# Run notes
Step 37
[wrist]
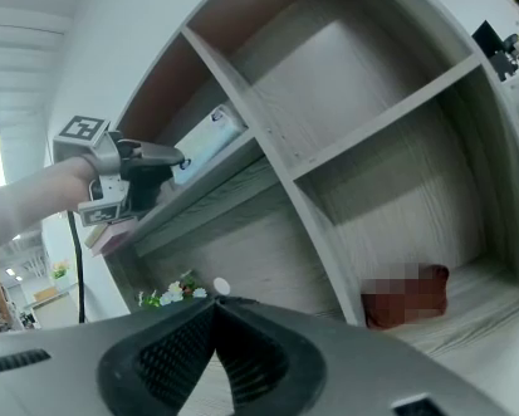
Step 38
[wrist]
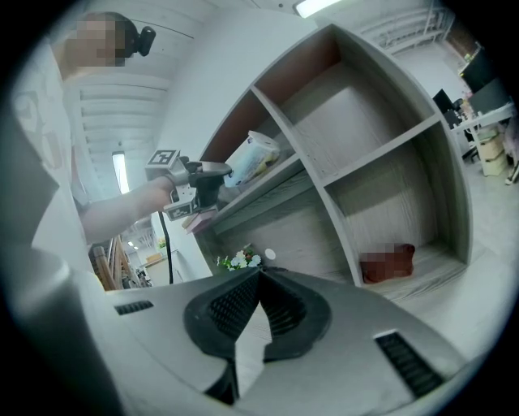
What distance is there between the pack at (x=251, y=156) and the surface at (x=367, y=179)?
That's roughly 28.4 cm.
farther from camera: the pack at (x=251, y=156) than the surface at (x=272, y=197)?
Nope
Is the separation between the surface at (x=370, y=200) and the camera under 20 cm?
Nope
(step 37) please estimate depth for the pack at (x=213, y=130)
27.8 cm from the camera.
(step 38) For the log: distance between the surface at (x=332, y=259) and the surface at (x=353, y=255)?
It's about 14.9 cm.
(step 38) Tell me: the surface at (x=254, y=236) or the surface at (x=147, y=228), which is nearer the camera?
The surface at (x=254, y=236) is in front.
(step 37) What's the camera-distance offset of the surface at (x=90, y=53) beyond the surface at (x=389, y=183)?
That's about 23.1 cm.
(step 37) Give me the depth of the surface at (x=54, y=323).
80.4 cm or so.
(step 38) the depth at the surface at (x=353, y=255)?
Roughly 20.4 cm from the viewpoint.
